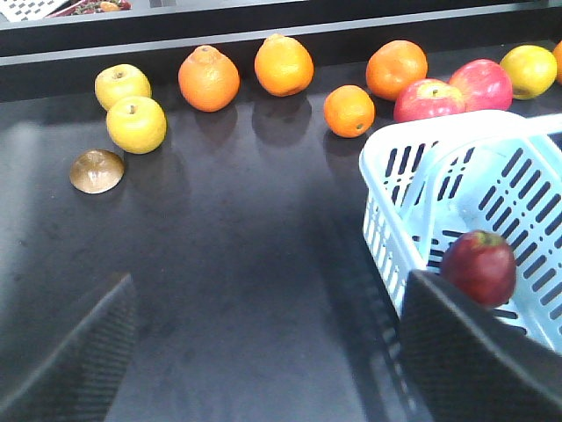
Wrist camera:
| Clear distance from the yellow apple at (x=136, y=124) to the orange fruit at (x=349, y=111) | 22.8 centimeters |
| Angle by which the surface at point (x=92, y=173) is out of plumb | 63° |
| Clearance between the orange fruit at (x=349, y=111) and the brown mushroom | 29.2 centimeters |
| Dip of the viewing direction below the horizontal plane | 53° |
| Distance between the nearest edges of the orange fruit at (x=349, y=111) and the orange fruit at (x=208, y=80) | 13.8 centimeters |
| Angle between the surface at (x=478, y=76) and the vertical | 64° |
